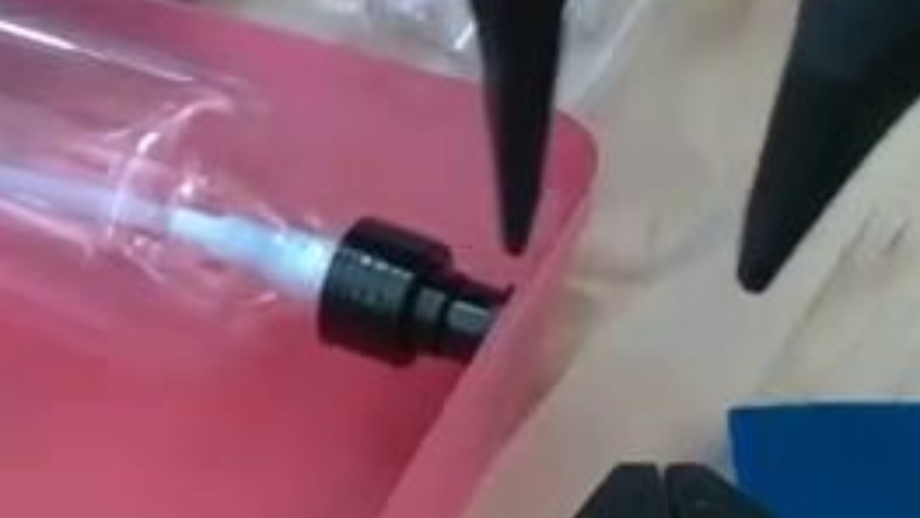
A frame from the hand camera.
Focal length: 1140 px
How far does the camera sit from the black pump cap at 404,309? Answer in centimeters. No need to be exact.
roughly 24 centimeters
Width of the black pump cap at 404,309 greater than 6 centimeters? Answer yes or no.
no
